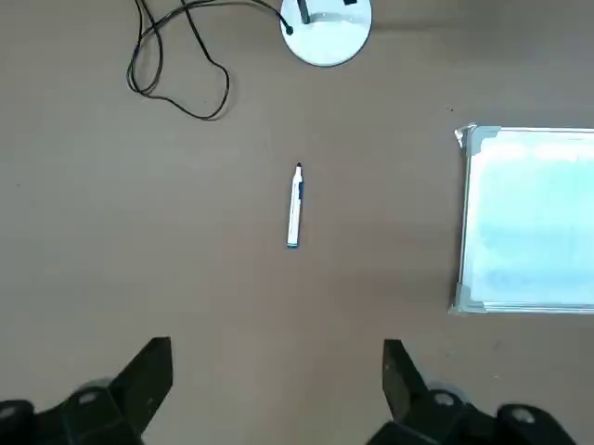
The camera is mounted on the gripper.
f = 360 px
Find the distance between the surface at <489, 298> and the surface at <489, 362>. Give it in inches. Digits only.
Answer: 4.4
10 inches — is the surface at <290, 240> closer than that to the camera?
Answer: no
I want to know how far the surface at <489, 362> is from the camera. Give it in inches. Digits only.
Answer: 23.7
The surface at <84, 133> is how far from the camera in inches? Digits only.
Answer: 23.0
